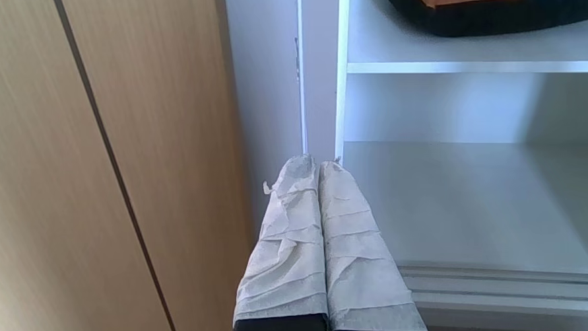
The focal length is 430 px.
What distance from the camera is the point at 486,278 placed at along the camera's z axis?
913 mm

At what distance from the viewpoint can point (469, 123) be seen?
1294mm

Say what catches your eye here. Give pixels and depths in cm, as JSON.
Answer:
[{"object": "wood door", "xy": [14, 145], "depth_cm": 45.7}]

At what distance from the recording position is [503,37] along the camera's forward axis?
75.7 centimetres

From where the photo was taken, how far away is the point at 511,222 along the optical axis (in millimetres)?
1058

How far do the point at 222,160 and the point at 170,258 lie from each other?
0.18m

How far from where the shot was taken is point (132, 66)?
40.4 cm

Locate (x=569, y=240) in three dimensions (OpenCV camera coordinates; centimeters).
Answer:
(63.3, 17.3, 101.1)

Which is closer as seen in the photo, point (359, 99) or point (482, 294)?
point (482, 294)

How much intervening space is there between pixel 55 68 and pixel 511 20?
701 millimetres

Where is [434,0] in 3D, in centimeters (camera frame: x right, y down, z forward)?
(22.8, -26.7, 73.1)

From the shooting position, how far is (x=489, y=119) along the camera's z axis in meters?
1.28

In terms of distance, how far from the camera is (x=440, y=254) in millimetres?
969

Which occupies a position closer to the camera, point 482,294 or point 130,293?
point 130,293

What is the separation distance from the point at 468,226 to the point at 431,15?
529mm

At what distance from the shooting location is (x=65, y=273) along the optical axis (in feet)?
1.89

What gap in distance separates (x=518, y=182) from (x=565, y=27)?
19.66 inches

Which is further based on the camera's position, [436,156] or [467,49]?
[436,156]
